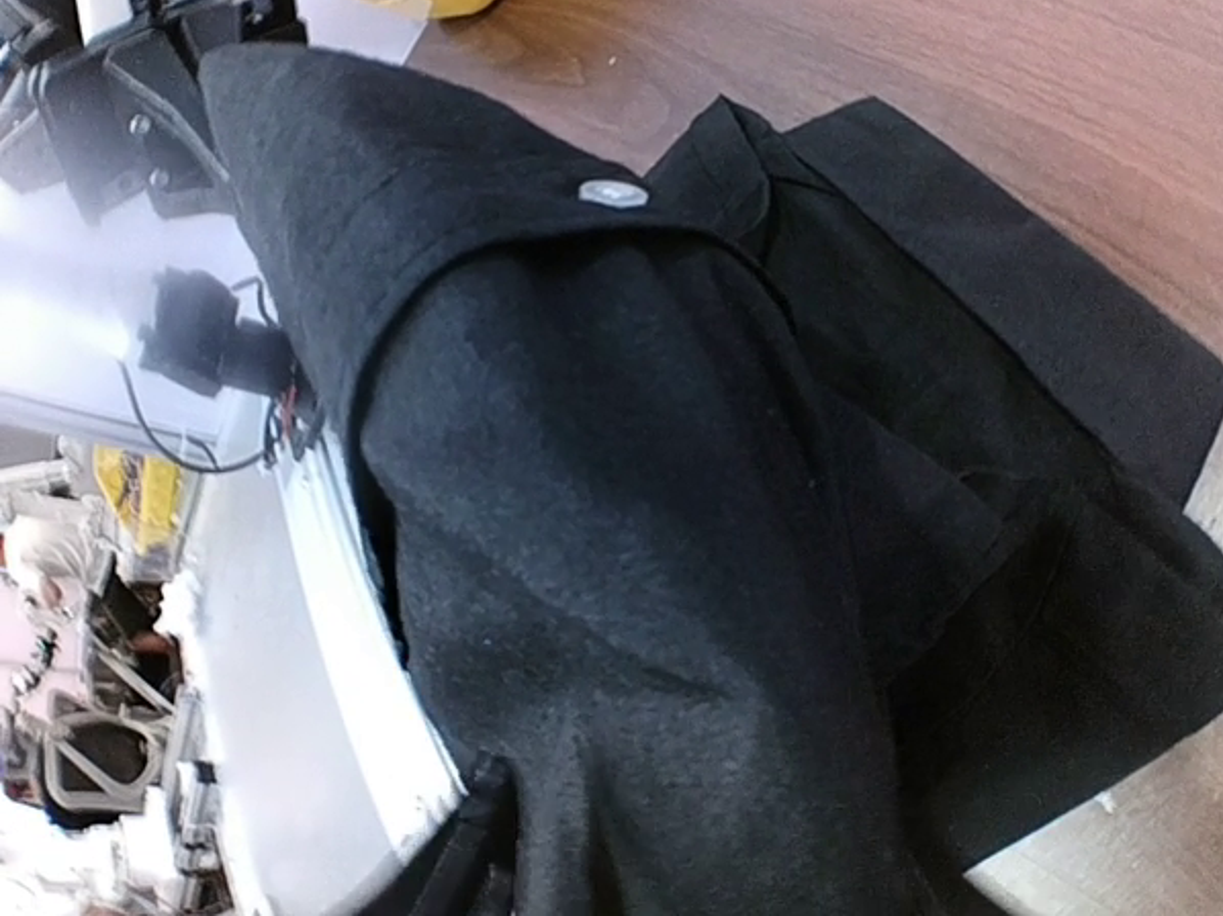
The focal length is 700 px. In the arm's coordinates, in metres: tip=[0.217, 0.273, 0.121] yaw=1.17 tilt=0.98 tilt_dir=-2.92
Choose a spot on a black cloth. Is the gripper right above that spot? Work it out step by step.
Black cloth: at (774, 477)
Going straight down, the gripper lands at: (675, 792)
Error right in the image ≈ 0.019 m
Error up in the image ≈ 0.045 m
Image right, in the arm's axes = (cos(yaw), sin(yaw)) = (cos(1.17), sin(1.17)) = (0.390, 0.921)
Image up, in the arm's axes = (-sin(yaw), cos(yaw)) = (-0.921, 0.390)
Move = error right × image right + error up × image up = 0.019 × (0.390, 0.921) + 0.045 × (-0.921, 0.390) = (-0.034, 0.035) m
Goal = tip + move = (0.217, 0.273) + (-0.034, 0.035) = (0.183, 0.308) m
Length of the move = √((-0.034)² + 0.035²) = 0.049 m
Lined up (within 0.02 m)? 0.049 ≥ 0.02, so no
